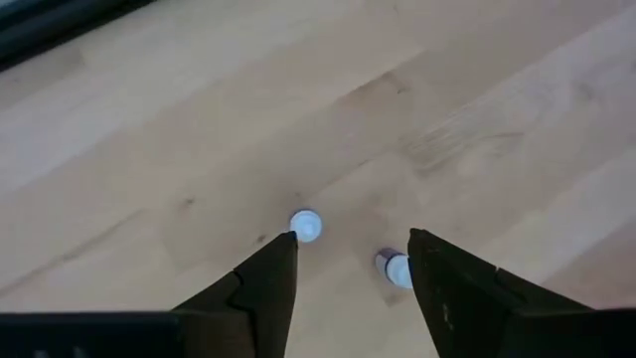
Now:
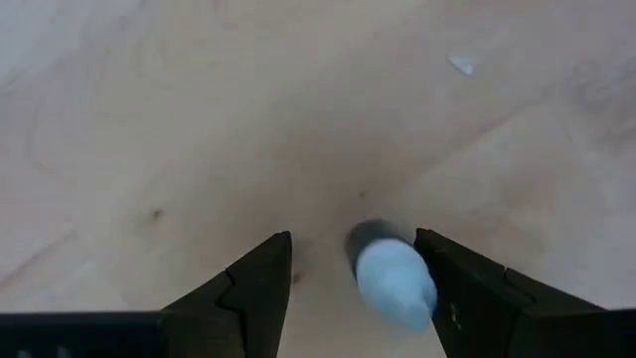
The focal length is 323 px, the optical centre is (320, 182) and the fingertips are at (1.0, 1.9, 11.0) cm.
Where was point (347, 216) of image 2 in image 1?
[291, 206]
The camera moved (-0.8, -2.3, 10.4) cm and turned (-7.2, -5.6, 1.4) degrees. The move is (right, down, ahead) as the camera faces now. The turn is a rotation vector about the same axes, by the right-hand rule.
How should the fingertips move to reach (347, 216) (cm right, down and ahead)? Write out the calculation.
Same point in image 1: (291, 206)
Lens distortion: small
With the camera's turn undone = (291, 206) rotated by (7.2, 5.6, -1.4) degrees = (323, 166)
Shift in y = 166 − 216 = -50 px
Pixels from centre = 166 − 182 = -16 px
Depth = (focal length × move down − pixels from centre × move ahead) ÷ shift = (323 × (-2.3) − (-16) × 10.4) ÷ (-50) = (-742.9 − (-166.4)) ÷ (-50) = -576.5 ÷ (-50) = 11.5 cm
Right of the camera = (x − centre x) × depth ÷ focal length = (347 − 320) × 11.5 ÷ 323 = 1.0 cm
Down from the camera = (y − centre y) × depth ÷ focal length = (216 − 182) × 11.5 ÷ 323 = 1.2 cm
From the fingertips = (right, down, depth) − fingertips = (1.0, 1.2, 11.5) − (1.0, 1.9, 11.0) = (0.0, -0.7, 0.5) cm
Between the fingers? maybe
